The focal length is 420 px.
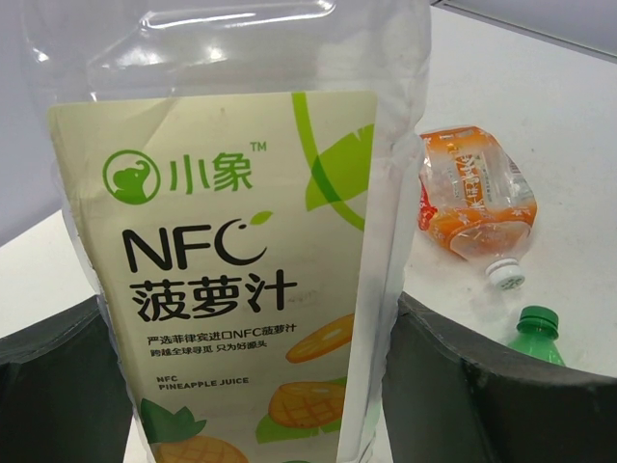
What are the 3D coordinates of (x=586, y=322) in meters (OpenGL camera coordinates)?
(0.266, -0.087, -0.417)

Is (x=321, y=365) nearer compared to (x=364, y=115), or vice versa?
(x=364, y=115)

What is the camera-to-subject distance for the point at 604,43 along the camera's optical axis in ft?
2.300

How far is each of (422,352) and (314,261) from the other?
0.107 ft

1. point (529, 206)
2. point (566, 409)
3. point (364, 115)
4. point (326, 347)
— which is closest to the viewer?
point (566, 409)

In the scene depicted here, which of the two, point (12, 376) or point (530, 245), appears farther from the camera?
point (530, 245)

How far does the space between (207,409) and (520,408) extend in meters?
0.071

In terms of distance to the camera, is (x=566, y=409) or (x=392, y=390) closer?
(x=566, y=409)

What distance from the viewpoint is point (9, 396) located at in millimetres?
61

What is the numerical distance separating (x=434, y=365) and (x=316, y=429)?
4.3 cm

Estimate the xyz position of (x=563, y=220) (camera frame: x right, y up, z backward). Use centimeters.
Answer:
(28.5, 1.2, -48.8)

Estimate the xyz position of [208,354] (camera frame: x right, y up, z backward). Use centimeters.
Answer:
(-2.2, -2.7, -9.1)

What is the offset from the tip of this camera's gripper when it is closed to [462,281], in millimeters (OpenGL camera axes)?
(180, -34, -310)

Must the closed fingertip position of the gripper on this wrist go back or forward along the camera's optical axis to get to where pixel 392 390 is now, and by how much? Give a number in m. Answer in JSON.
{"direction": "back", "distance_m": 0.032}

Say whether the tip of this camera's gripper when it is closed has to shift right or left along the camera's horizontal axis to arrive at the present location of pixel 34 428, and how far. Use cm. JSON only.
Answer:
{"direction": "left", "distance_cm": 3.1}

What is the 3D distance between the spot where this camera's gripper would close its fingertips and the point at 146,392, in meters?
0.061

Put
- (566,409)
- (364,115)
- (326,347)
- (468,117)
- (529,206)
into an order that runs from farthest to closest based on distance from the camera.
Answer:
(468,117), (529,206), (326,347), (364,115), (566,409)

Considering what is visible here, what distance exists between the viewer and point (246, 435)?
0.354 ft

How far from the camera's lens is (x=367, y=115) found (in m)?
0.074

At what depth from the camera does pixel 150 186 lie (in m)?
0.070

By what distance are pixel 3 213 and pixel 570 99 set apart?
2.668 feet

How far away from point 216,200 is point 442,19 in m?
0.832

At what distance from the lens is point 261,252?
0.081 meters

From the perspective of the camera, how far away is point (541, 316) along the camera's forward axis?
38.3 cm

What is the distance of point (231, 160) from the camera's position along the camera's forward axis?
71mm

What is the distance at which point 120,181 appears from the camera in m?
0.069
